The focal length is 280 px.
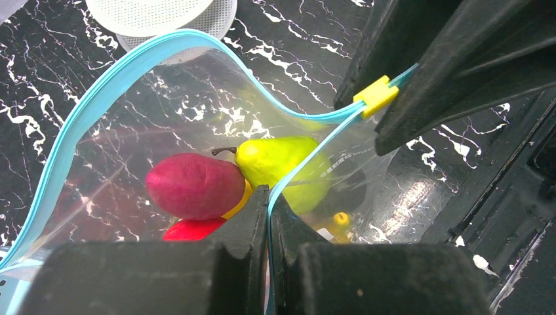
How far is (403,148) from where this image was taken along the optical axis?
1.161ft

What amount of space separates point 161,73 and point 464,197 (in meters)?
0.43

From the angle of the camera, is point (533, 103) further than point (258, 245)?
Yes

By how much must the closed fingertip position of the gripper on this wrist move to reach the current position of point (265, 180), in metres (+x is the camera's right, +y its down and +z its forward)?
(-0.004, -0.001, 0.081)

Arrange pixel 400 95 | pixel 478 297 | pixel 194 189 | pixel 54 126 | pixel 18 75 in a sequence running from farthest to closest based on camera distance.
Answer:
pixel 18 75
pixel 54 126
pixel 194 189
pixel 400 95
pixel 478 297

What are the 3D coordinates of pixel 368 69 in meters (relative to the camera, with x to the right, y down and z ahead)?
(0.039, -0.037, 0.116)

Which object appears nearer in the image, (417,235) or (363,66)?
(363,66)

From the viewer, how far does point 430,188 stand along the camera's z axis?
0.34 metres

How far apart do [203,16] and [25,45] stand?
0.32 metres

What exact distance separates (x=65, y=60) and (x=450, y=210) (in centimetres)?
58.7

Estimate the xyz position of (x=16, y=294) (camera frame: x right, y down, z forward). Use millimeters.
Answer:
(-318, 167, 348)

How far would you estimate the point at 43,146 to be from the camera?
16.01 inches

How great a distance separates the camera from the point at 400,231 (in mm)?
331

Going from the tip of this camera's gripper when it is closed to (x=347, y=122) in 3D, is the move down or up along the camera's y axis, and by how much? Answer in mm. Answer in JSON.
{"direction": "up", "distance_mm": 32}

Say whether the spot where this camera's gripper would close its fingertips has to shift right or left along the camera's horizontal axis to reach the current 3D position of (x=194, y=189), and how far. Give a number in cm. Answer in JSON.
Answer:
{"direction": "left", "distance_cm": 4.9}

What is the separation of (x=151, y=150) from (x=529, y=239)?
472mm

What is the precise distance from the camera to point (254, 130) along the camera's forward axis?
382mm

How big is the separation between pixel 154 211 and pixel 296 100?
23.8cm

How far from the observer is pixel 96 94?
13.5cm

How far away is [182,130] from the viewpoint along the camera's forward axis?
0.39 metres

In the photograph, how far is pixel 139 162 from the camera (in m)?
0.39

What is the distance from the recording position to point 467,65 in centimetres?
9.3

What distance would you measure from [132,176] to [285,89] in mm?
238

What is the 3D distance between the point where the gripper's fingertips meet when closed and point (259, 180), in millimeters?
83

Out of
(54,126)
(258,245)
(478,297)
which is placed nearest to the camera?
(478,297)

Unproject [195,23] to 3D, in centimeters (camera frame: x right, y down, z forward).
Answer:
(-10.5, -18.5, 38.1)
